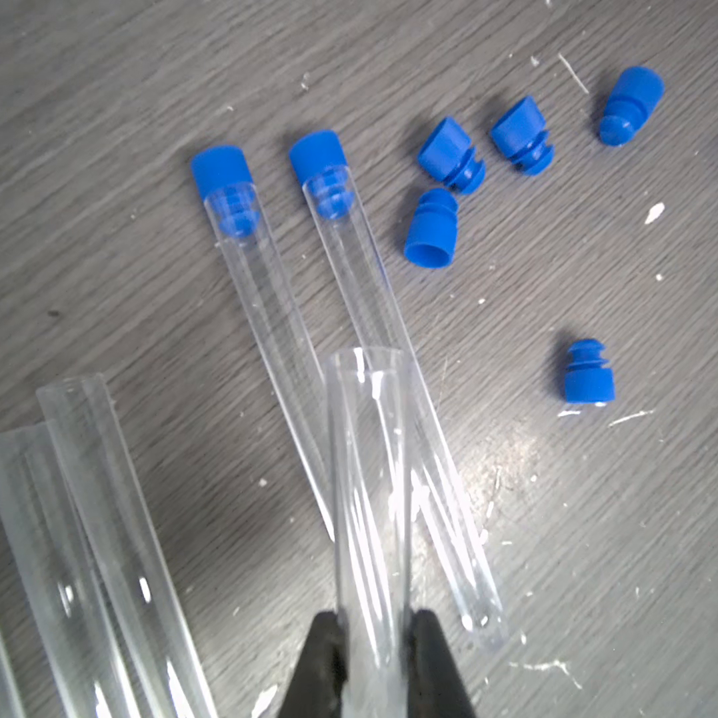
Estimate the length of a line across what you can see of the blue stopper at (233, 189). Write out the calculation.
Physical size ≈ 1.5 cm
Edge pixels: (203, 200), (253, 183)
Apparent size = sqrt((253 - 203)^2 + (200 - 183)^2) = 53 px
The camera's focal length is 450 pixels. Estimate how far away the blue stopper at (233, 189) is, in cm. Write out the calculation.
Distance from the camera = focal length * physical size / apparent size = 450 * 1.5 / 53 = 12.7 cm
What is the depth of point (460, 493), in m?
0.15
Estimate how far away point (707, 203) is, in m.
0.18
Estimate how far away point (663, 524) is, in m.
0.17
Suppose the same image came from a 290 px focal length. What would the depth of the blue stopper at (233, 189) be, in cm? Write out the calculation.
Distance from the camera = focal length * physical size / apparent size = 290 * 1.5 / 53 = 8.2 cm
